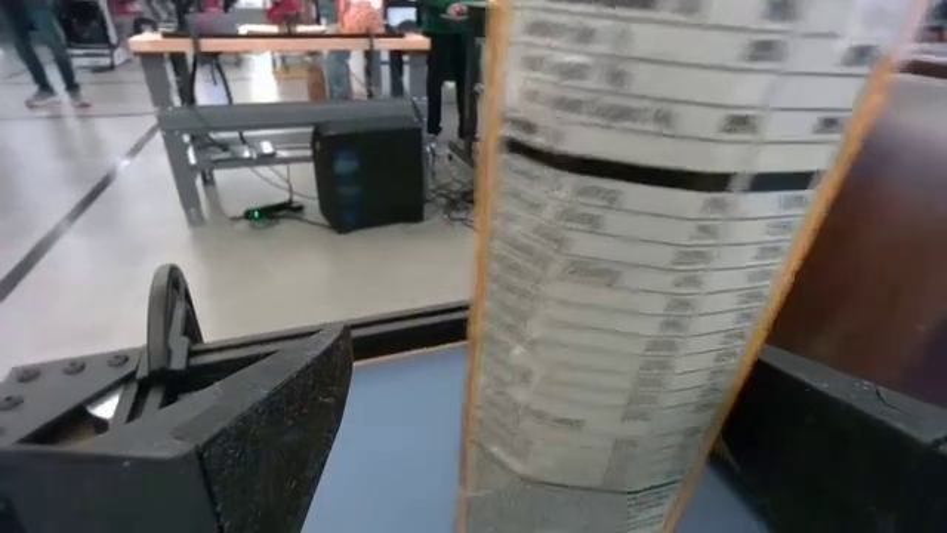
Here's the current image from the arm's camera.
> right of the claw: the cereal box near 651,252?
yes
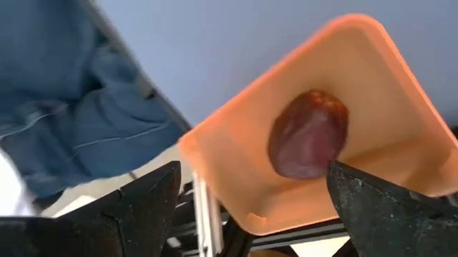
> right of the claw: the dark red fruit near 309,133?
yes
